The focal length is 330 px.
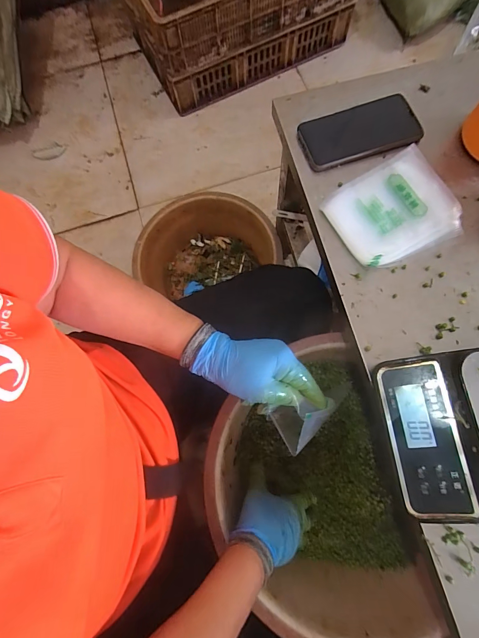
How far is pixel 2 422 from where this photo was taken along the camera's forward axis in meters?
0.191

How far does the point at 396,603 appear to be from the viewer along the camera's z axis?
420 millimetres

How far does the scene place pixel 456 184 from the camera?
43.3cm

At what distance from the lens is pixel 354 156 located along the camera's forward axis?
0.443 meters

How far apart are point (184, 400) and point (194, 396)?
1.7 centimetres

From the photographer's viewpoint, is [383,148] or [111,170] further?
[111,170]

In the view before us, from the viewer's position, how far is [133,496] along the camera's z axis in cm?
31.6

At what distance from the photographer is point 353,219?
406mm

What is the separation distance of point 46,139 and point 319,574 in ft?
4.546

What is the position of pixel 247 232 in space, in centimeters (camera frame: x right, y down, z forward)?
(2.0, -22.2, 85.1)

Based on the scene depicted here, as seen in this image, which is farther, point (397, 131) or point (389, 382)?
point (397, 131)

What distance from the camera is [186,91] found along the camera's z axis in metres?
1.029

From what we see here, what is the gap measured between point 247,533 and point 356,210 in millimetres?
405

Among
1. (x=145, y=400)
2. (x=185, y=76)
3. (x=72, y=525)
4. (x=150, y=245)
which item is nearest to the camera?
(x=72, y=525)

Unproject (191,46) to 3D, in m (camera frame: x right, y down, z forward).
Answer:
(-0.131, -0.744, 0.906)

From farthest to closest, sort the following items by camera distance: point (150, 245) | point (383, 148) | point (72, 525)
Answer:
point (150, 245) > point (383, 148) > point (72, 525)

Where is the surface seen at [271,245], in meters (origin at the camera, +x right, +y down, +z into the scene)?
(0.077, -0.181, 0.814)

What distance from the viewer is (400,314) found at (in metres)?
0.385

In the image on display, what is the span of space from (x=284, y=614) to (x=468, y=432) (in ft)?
0.979

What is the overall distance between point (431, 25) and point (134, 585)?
1.591 metres

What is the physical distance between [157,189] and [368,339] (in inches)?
33.06

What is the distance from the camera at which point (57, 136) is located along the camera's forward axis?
109.9cm

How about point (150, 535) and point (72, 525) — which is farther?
point (150, 535)
